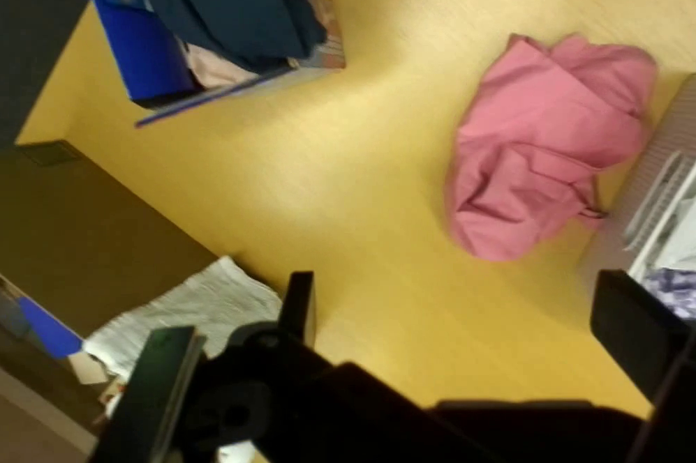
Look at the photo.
Check whether the width of the pink cloth at column 551, row 126 is under 30 centimeters. Return a boolean. true
If I'm looking through this camera, how far away is the pink cloth at column 551, row 126? Measure in cm. Roughly is fine. 57 centimeters
